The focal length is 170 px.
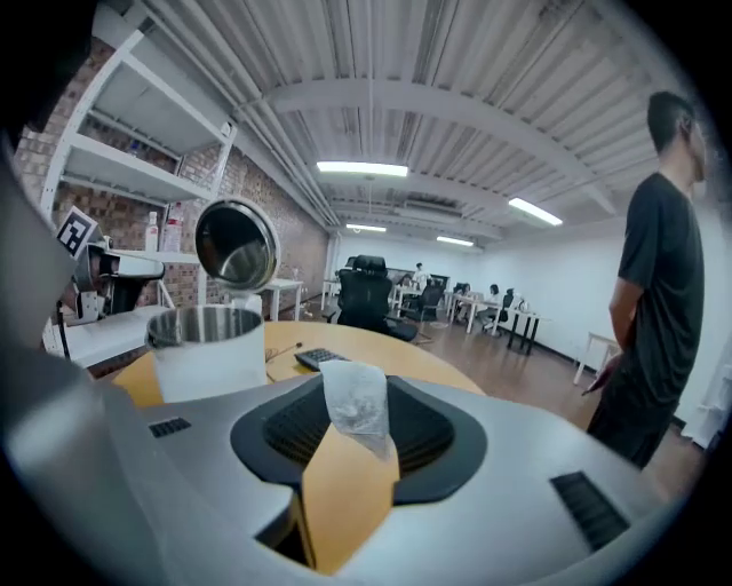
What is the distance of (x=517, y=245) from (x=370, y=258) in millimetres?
3971

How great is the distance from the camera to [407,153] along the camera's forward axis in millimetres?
2086

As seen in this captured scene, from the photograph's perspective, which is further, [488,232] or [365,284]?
[488,232]

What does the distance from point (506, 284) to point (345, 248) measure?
4350 millimetres

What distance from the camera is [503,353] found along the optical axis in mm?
2389

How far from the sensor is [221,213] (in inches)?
6.41

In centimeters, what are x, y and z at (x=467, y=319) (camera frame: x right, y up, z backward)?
(269.2, -73.0, -408.4)

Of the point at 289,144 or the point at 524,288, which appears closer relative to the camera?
the point at 289,144

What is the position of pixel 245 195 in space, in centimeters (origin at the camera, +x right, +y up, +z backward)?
(-147.3, 120.5, -173.8)

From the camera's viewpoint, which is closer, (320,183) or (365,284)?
(365,284)

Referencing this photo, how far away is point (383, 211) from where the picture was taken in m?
4.070

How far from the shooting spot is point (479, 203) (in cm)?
255.0

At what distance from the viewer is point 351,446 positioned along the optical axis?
0.746ft

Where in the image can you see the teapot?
(207, 345)

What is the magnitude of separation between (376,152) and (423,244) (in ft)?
9.607

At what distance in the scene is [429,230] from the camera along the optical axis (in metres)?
4.606

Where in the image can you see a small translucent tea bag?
[357,402]

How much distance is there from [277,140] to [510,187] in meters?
3.605

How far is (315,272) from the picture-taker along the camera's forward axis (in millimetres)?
4801
